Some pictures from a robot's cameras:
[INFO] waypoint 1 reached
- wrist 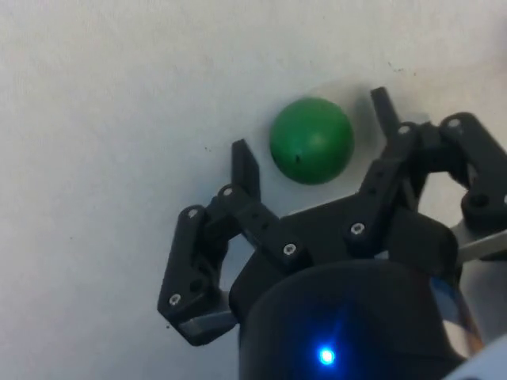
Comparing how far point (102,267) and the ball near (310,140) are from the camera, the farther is point (102,267).
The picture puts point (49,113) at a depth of 0.268 metres.
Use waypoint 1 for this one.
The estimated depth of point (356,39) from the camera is 0.241 metres.
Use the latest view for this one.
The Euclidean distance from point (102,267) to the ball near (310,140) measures 0.181 metres.
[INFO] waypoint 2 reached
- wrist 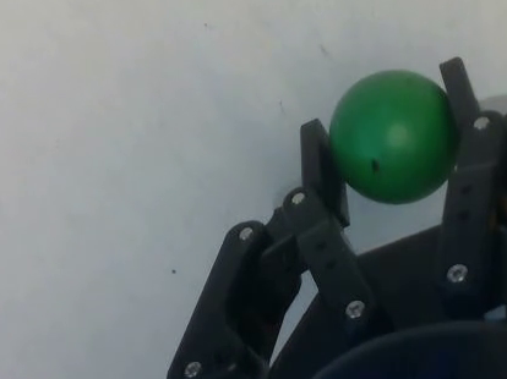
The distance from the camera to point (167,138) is 0.406 metres.
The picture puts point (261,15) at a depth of 0.362 metres.
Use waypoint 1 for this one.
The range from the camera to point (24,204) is 0.302 metres.
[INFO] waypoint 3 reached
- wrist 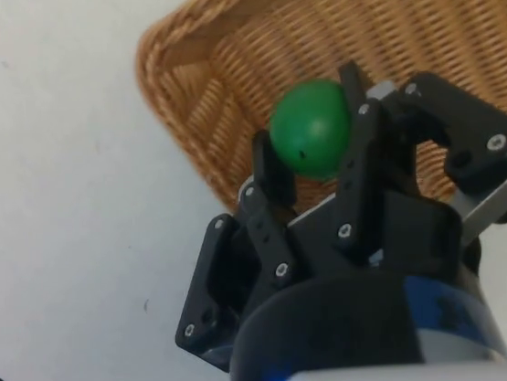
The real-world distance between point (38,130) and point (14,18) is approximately 0.085 metres.
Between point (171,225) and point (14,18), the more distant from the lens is point (171,225).
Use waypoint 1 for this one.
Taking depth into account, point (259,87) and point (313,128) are 0.045 metres apart.
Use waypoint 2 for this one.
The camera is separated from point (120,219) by 0.439 metres.
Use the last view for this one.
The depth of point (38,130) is 0.425 metres.
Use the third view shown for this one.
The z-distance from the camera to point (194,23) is 0.301 metres.
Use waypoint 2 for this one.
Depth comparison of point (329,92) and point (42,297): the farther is point (42,297).
